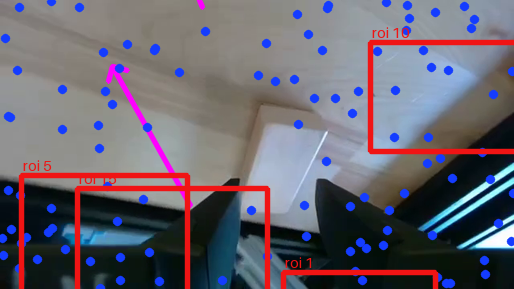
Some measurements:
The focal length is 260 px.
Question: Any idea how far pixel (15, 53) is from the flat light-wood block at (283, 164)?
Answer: I'd say 11.9 cm.

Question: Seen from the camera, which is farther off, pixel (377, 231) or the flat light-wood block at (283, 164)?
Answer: The more distant is the flat light-wood block at (283, 164).

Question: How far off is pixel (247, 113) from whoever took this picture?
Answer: Close to 12.9 cm.

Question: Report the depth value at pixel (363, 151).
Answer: Around 15.6 cm.

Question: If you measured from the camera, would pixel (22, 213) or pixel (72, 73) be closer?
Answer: I'd say pixel (72, 73).

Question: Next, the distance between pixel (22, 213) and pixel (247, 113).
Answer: I'd say 13.2 cm.

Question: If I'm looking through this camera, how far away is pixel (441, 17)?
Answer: It's 10.6 cm away.

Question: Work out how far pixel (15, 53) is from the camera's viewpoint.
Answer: About 10.0 cm.

